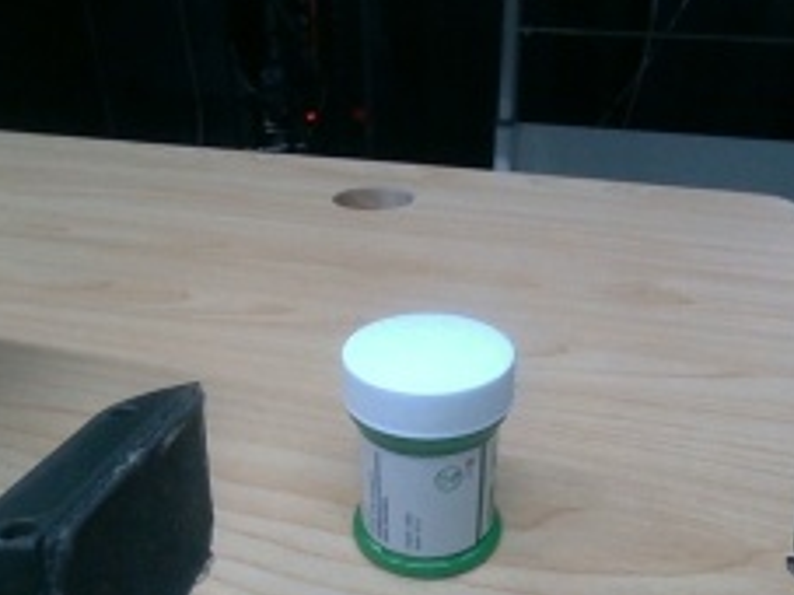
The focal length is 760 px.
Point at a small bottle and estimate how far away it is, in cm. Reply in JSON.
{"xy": [428, 362], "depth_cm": 16.9}
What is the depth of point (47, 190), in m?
0.47
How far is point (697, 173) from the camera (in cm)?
141.8
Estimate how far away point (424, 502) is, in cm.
17.8
